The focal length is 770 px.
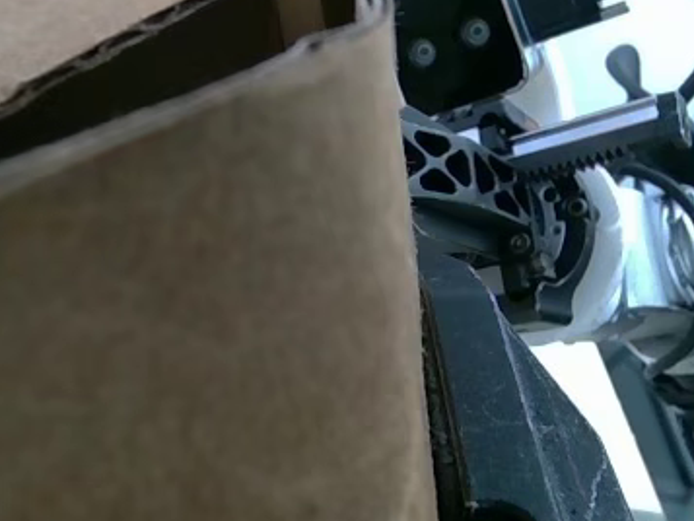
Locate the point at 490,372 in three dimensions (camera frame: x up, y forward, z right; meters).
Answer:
(-0.010, 0.068, 0.013)

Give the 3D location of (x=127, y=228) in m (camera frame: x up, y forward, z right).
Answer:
(0.002, 0.050, -0.014)

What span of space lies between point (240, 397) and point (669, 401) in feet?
1.089

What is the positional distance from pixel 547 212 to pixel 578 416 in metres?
0.135

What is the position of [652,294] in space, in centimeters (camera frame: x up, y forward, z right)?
(-1.2, 28.9, 11.3)

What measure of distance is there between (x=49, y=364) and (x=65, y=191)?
0.011 meters

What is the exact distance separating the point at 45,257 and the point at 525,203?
0.528 ft

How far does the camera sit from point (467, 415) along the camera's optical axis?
65 millimetres

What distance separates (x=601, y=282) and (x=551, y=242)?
22mm

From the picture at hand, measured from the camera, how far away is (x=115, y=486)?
53 mm

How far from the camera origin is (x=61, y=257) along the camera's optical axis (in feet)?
0.159

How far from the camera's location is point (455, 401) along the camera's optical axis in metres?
0.066

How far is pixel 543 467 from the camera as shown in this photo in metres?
0.063

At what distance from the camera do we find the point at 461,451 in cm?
6.3

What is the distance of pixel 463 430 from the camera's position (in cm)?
6.4

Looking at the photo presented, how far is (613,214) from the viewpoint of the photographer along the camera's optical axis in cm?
21.1

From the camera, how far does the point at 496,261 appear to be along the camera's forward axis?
0.652 ft
